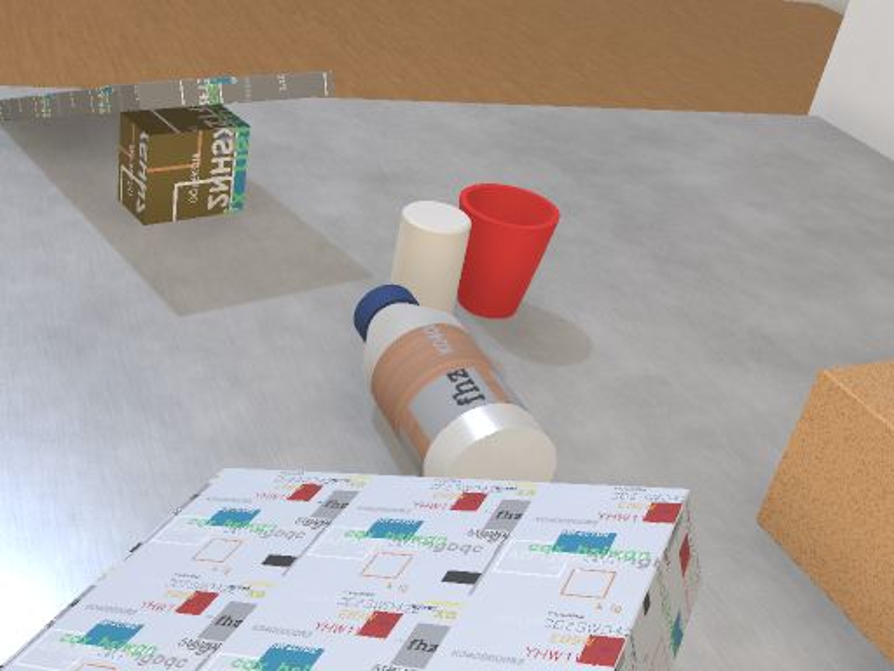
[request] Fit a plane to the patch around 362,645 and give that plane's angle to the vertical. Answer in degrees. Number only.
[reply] 66
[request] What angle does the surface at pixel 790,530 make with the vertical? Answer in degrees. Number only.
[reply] 0
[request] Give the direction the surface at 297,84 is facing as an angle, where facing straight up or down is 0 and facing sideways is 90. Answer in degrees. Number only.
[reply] 67
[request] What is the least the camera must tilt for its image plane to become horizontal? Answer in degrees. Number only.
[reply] 60
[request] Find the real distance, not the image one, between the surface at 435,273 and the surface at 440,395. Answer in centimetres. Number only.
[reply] 10.5
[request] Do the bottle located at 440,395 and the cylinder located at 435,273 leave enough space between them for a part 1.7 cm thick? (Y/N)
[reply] N
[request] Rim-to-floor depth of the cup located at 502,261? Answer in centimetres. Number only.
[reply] 5.3
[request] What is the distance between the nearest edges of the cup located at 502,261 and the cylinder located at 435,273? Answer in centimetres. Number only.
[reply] 1.1
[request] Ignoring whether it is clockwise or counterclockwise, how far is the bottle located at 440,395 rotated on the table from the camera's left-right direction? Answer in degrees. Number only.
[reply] 66
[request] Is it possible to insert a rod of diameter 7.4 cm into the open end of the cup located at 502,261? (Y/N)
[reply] N
